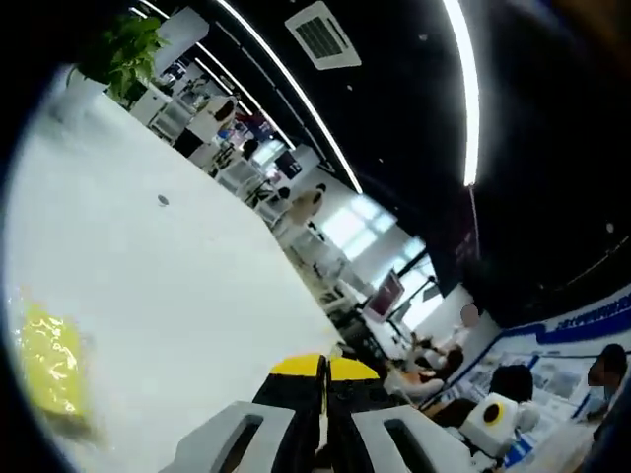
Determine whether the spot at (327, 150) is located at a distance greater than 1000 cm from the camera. No.
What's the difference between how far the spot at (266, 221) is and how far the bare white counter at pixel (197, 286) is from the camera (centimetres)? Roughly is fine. 296 cm.
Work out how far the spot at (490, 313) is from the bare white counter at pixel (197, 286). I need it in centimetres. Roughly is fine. 485 cm.
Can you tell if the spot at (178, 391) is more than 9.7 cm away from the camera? Yes.
